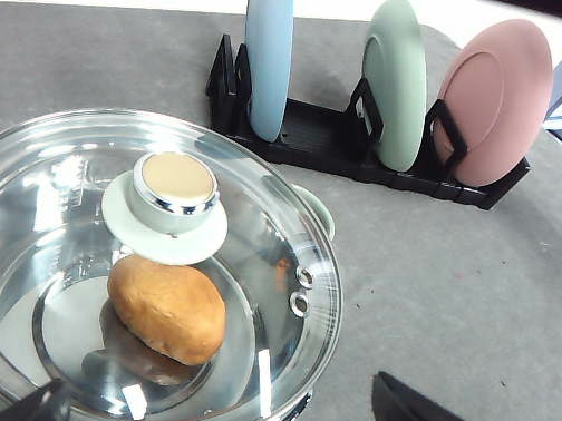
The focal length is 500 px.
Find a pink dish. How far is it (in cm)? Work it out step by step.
Pixel: (495, 91)
Edges: (485, 30), (513, 166)
Span in the image = sqrt((513 - 485)**2 + (166 - 30)**2) = 139 px
True span ~ 16.6 cm
Distance from the camera = focal length * true span / span in the image = 500 * 16.6 / 139 = 59.7 cm
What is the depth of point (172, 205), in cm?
25.4
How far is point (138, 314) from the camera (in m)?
0.34
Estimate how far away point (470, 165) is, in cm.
64.4
